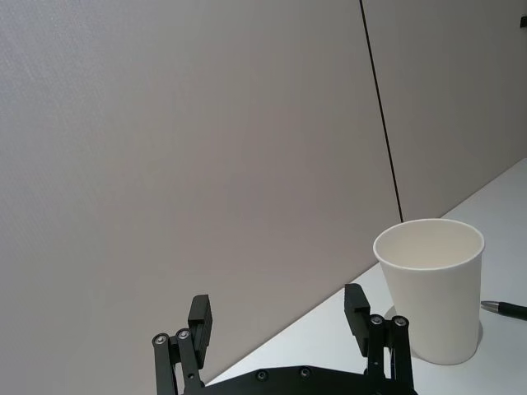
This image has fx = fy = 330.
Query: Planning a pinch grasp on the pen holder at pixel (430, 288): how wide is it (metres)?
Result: 0.074
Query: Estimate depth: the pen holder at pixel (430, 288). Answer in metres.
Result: 0.258
